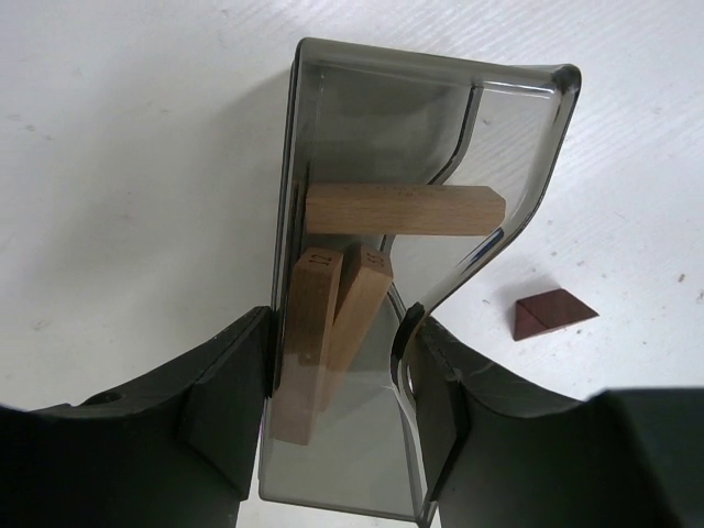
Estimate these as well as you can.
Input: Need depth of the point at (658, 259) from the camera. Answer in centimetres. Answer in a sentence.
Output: From the viewpoint of this photo, the point at (658, 259) is 24.6 cm away.
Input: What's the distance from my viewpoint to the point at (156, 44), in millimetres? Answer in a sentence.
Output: From the viewpoint of this photo, the point at (156, 44) is 143 mm away.
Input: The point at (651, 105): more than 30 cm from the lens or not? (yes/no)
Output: no
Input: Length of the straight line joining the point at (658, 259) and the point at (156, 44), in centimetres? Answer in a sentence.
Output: The point at (658, 259) and the point at (156, 44) sit about 27.2 cm from each other.
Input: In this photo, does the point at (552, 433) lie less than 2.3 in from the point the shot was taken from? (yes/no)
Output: yes
